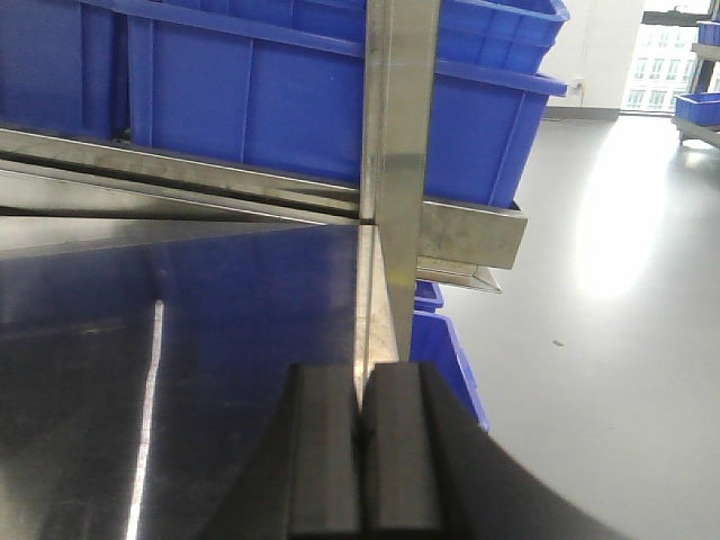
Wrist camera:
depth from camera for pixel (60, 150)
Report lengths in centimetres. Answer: 59.2 cm
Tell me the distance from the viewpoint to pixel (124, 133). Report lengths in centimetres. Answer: 64.7 cm
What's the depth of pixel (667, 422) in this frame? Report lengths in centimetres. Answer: 171.1 cm
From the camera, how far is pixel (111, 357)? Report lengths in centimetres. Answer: 33.6 cm
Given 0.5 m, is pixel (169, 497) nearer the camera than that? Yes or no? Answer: yes
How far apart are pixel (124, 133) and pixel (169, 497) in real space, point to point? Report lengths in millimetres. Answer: 510 mm
